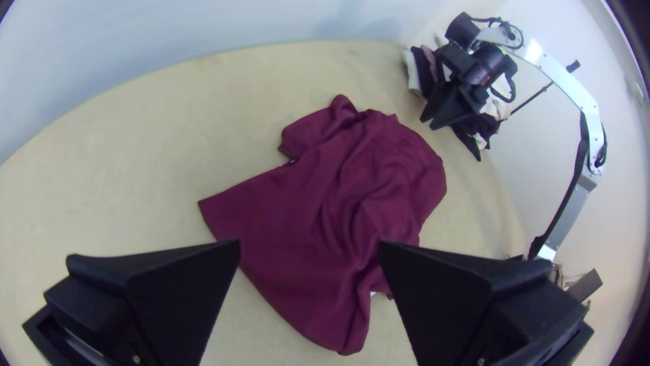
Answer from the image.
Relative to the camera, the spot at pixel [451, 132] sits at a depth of 48 cm.
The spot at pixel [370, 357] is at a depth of 22 cm.
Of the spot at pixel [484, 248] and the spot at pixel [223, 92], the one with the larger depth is the spot at pixel [484, 248].
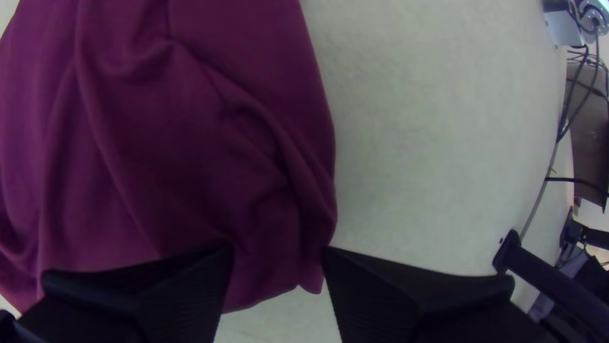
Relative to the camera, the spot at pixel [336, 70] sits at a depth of 12 cm.
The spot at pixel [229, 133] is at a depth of 10 cm.
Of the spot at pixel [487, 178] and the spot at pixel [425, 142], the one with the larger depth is the spot at pixel [487, 178].
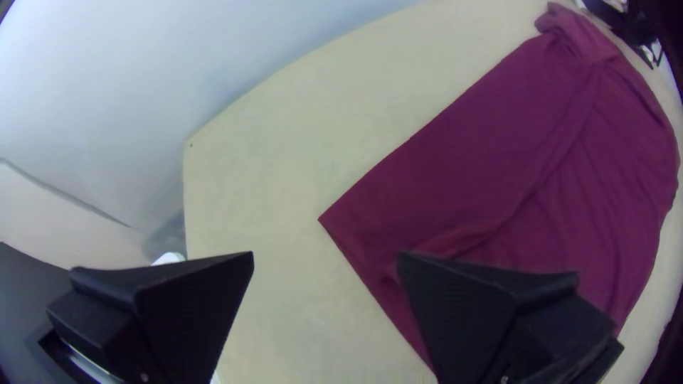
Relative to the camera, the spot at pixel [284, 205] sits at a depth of 29 cm.
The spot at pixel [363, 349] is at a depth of 19 cm.
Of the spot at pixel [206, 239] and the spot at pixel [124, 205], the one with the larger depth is the spot at pixel [124, 205].
